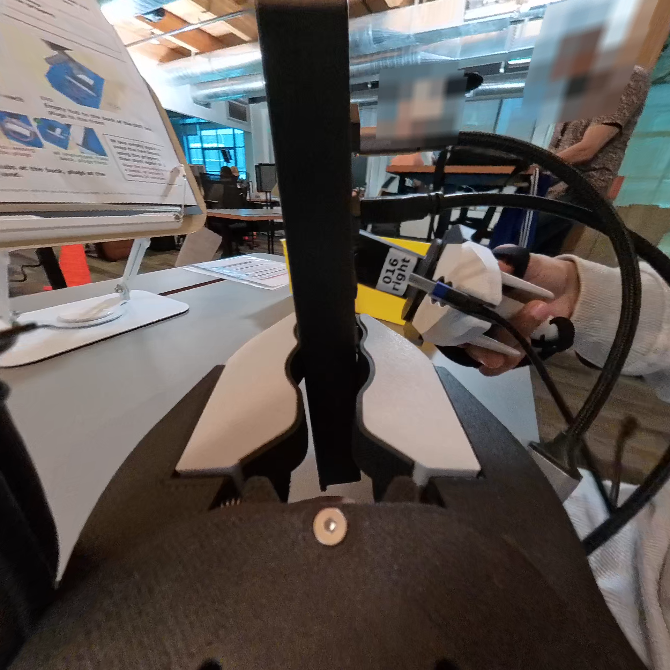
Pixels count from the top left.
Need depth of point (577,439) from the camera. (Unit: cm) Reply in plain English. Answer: Relative to the camera, point (577,439) sits at a depth of 12.4 centimetres.
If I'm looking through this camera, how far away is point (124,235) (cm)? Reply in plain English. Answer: Point (124,235) appears at a camera distance of 34.3 centimetres.
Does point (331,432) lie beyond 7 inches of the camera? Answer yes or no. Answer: no
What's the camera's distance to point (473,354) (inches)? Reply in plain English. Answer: Point (473,354) is at a depth of 7.2 inches.
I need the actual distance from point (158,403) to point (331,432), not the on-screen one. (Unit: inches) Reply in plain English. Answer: Between point (158,403) and point (331,432), the distance is 8.6 inches.
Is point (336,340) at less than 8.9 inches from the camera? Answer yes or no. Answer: yes
